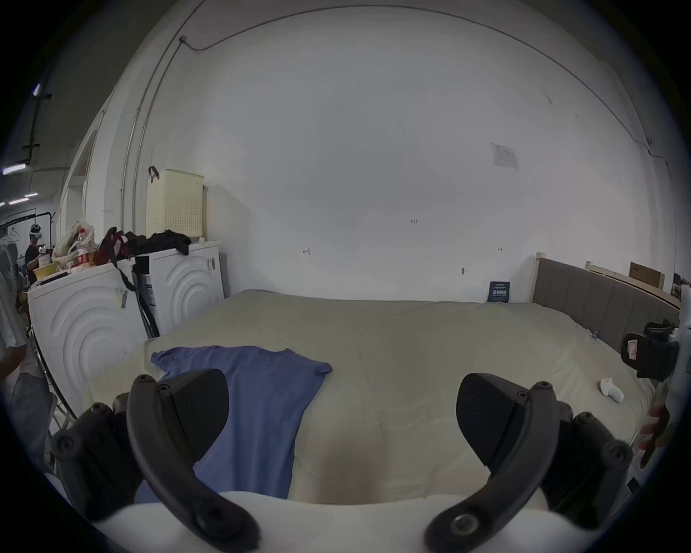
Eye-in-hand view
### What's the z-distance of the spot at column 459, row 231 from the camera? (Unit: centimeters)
It's 108.5 cm away.

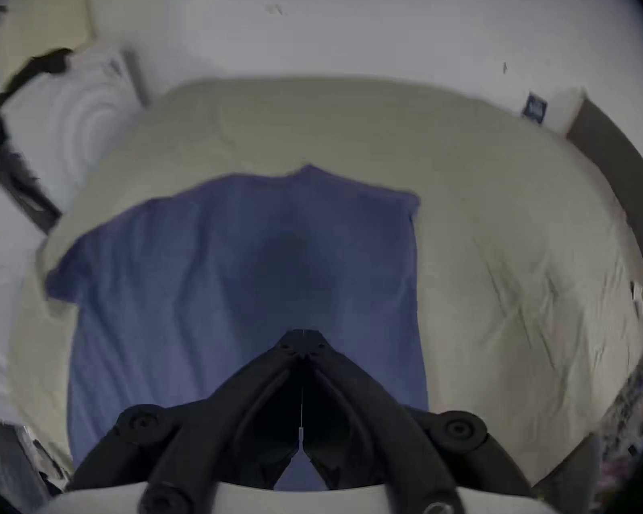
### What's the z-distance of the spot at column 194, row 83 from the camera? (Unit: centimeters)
It's 61.0 cm away.

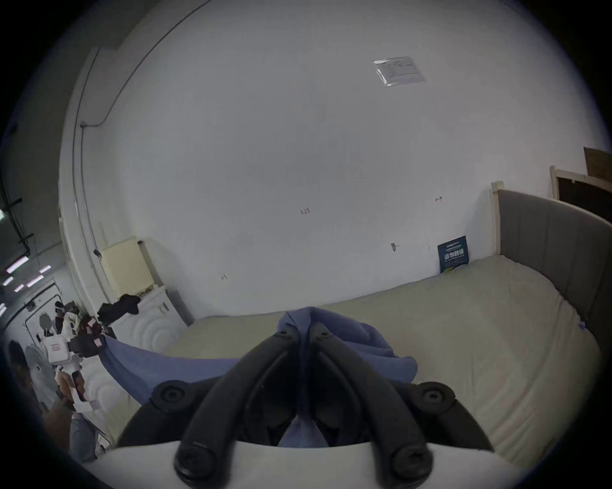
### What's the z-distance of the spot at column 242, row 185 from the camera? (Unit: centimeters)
It's 82.9 cm away.

